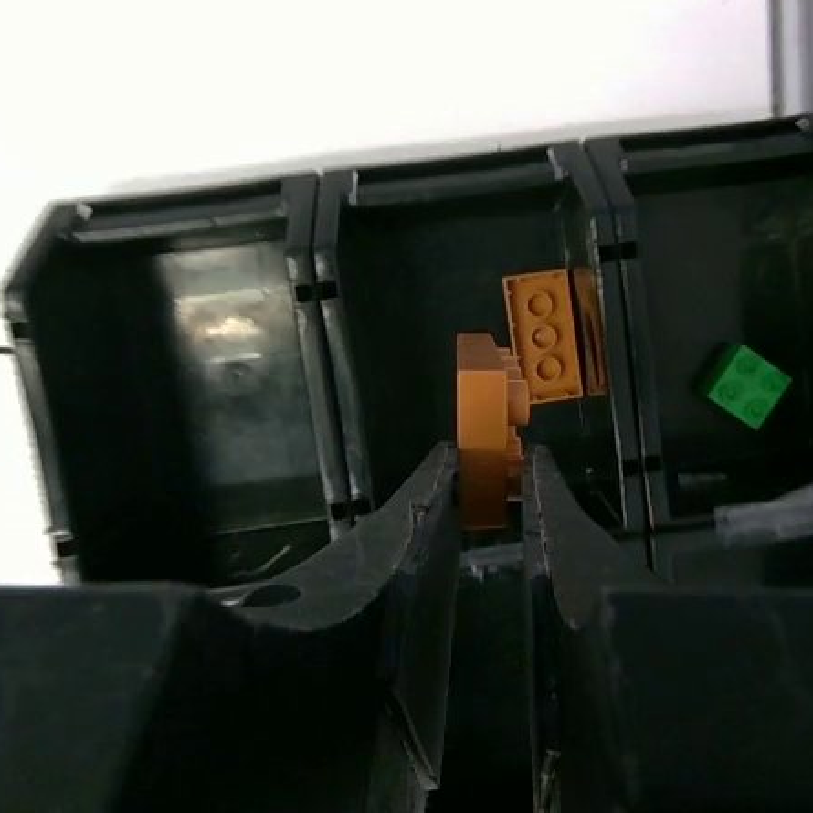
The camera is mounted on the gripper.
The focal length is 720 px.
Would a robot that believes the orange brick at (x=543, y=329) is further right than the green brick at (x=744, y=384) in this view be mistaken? yes
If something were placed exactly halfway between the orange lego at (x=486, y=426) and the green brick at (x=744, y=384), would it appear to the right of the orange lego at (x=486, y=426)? yes
